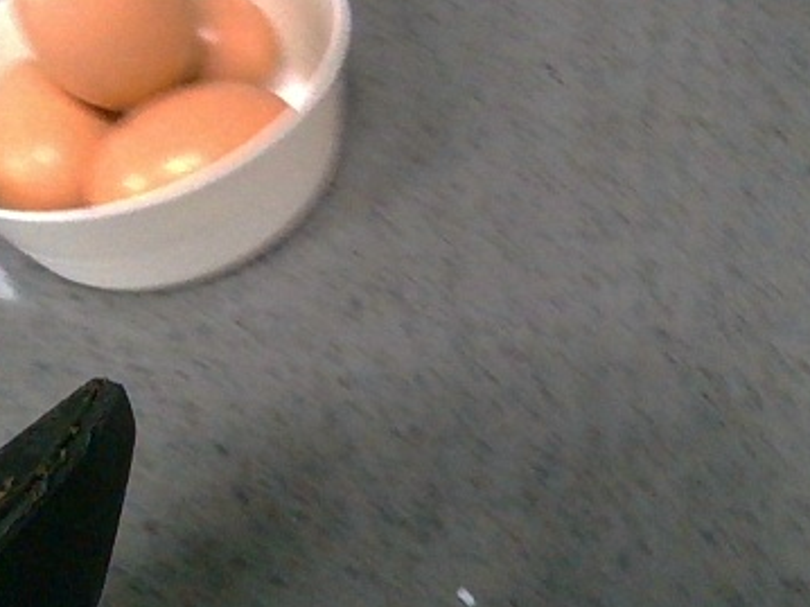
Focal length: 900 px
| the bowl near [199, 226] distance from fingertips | 130 mm. |
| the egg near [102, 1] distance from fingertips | 153 mm. |
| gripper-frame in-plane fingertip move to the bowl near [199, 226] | Left by 57 mm; down by 43 mm. |
